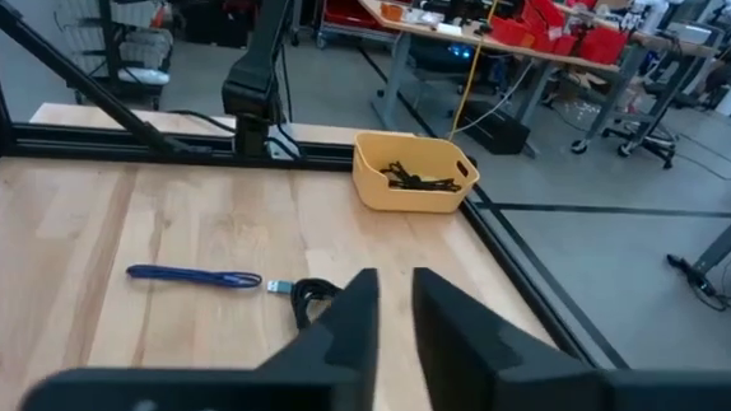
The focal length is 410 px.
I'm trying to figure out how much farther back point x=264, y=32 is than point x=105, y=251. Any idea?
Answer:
14.9 cm behind.
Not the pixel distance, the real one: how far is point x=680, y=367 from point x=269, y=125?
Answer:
They're about 197.1 cm apart.
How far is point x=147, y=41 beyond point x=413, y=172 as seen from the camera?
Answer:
Point x=147, y=41 is farther by 178.0 cm.
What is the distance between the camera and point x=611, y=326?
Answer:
I'd estimate 182.2 cm.
